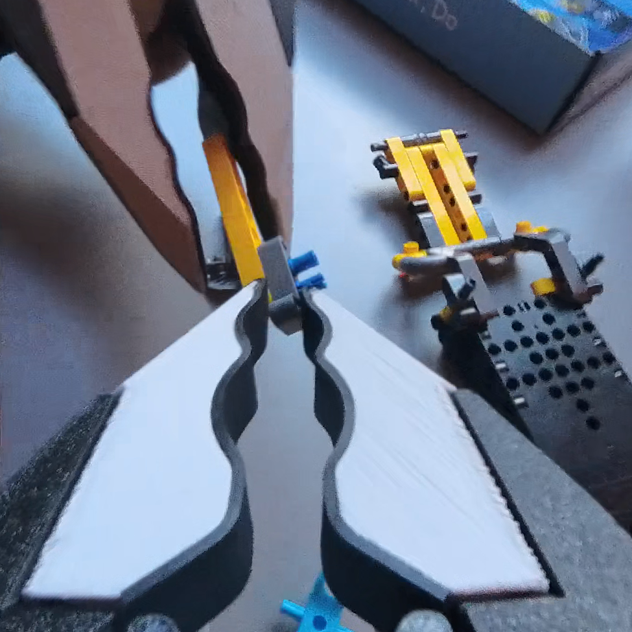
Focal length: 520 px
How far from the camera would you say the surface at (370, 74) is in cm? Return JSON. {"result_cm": 35.2}
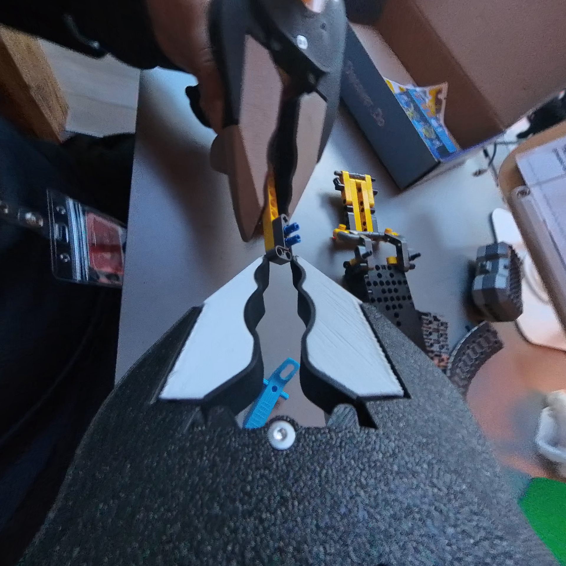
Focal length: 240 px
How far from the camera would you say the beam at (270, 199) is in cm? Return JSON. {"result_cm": 15.4}
